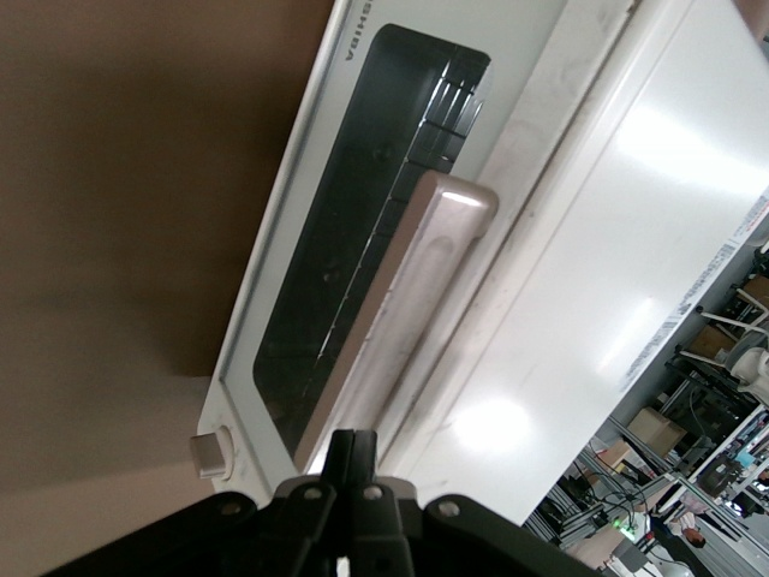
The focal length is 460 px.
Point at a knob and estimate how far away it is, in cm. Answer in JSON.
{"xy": [210, 452], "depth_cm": 31.5}
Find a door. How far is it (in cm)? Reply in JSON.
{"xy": [302, 257], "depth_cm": 26.3}
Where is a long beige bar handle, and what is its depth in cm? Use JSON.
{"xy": [403, 307], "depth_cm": 16.2}
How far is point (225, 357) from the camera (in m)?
0.33
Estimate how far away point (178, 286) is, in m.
0.32
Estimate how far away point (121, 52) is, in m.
0.23
